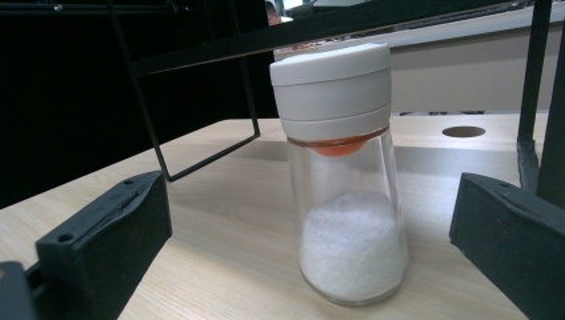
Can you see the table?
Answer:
yes
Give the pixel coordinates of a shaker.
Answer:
(345, 174)
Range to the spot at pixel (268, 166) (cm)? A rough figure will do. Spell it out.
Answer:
thirty-nine centimetres
